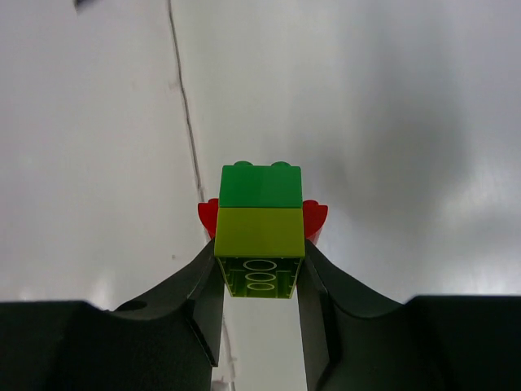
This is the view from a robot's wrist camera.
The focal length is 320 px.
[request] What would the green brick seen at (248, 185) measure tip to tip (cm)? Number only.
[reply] 3.1
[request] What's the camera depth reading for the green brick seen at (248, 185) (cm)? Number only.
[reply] 12.4
